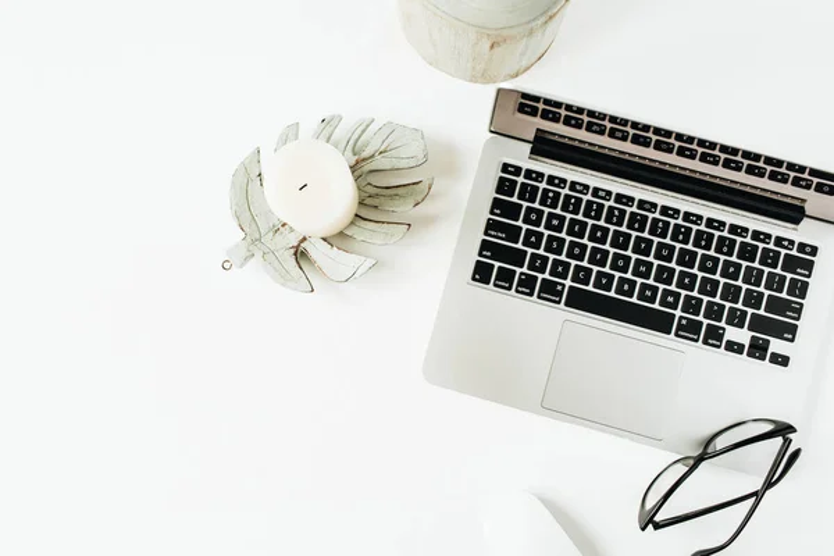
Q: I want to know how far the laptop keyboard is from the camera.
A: about 940 mm
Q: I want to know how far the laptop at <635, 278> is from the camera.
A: about 939 mm
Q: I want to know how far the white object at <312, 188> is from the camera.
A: about 872 mm
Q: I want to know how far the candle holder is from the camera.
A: about 933 mm
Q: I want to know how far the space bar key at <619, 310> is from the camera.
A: about 939 mm
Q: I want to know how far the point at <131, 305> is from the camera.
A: about 957 mm
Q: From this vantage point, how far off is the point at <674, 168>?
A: about 936 mm
